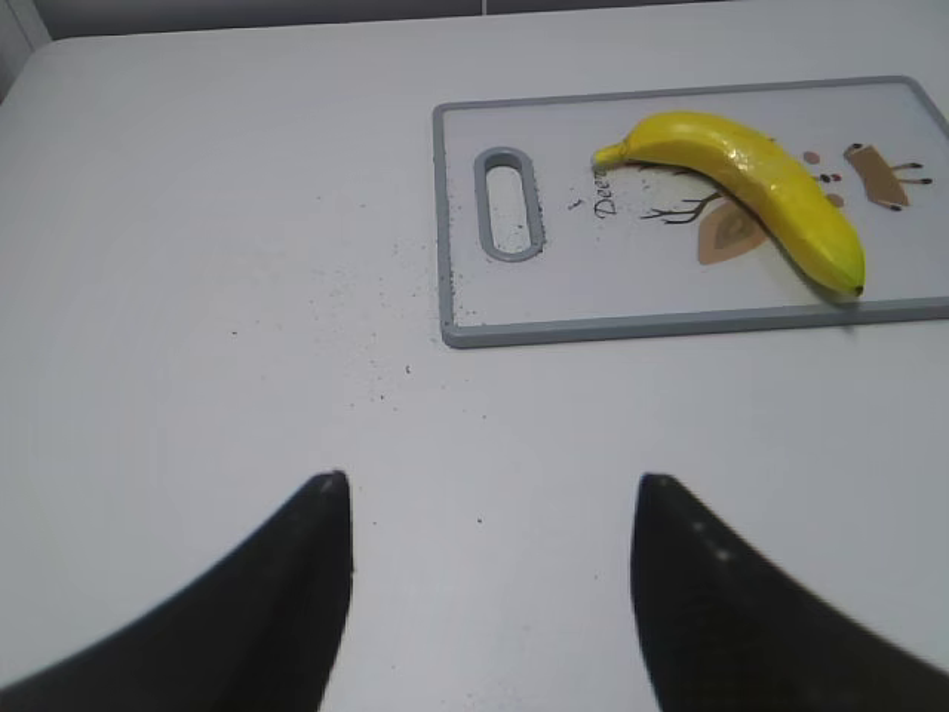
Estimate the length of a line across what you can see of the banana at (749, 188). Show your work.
True span ≈ 16.6 cm
Edge pixels: (634, 128), (863, 249)
Span in the image = √((863 - 634)² + (249 - 128)²) = 259 px
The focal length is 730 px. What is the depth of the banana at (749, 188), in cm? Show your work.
Depth = focal length · true span / span in the image = 730 · 16.6 / 259 = 46.8 cm
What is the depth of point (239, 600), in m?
0.080
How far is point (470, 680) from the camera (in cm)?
31.6
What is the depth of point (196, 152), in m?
0.560
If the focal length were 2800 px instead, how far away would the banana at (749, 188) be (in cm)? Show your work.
Depth = focal length · true span / span in the image = 2800 · 16.6 / 259 = 179.5 cm
